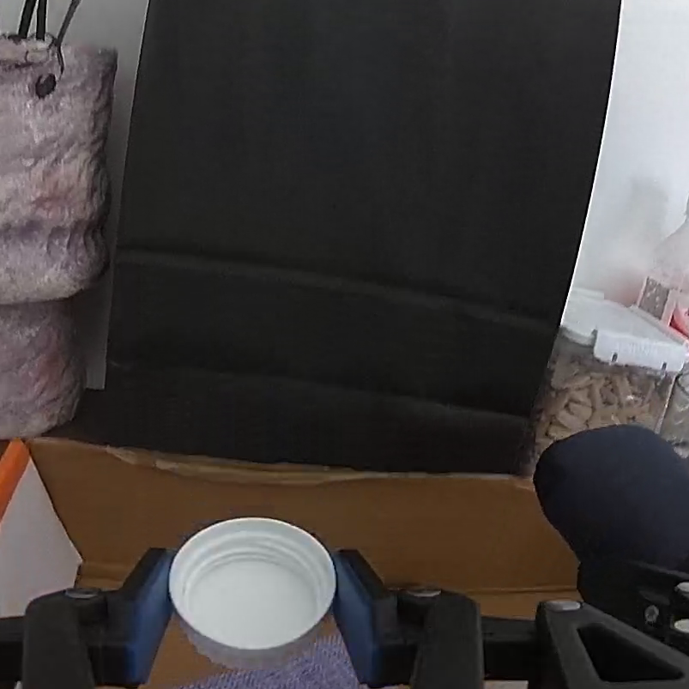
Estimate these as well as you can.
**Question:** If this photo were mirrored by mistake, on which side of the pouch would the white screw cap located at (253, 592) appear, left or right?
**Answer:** Right.

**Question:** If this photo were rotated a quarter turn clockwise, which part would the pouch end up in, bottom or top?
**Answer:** Bottom.

